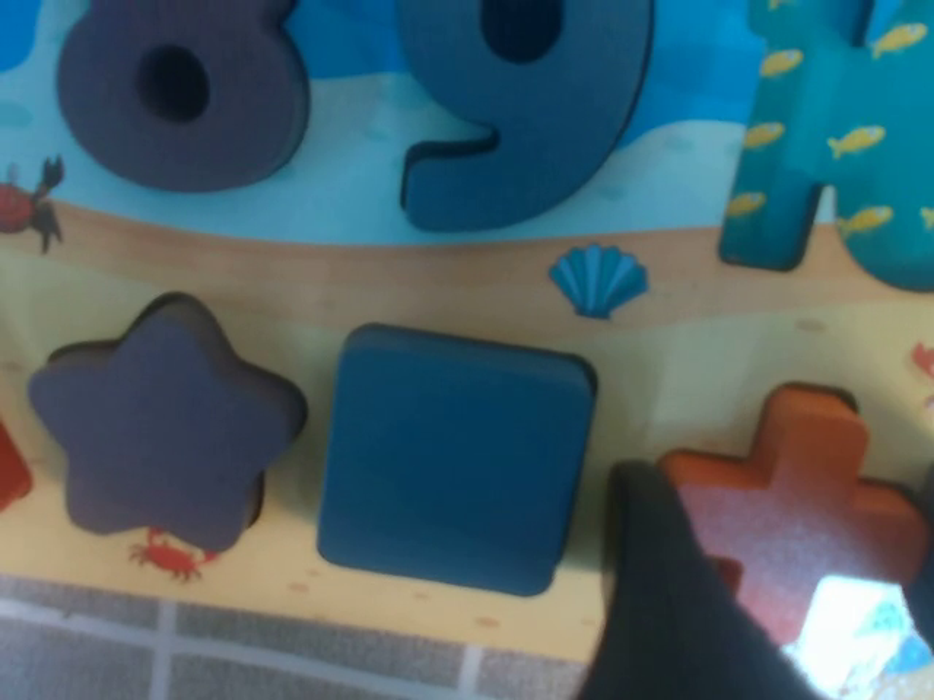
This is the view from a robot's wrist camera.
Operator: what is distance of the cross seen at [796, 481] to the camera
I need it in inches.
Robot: approximately 4.5 inches
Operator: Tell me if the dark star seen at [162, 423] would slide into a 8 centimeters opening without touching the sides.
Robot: yes
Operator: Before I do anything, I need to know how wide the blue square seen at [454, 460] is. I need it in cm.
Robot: approximately 3.3 centimeters
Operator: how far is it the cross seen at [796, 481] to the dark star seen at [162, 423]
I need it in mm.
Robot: approximately 82 millimeters
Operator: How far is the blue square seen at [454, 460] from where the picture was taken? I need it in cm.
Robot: approximately 11.4 centimeters
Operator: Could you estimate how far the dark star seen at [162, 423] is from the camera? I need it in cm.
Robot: approximately 11.5 centimeters
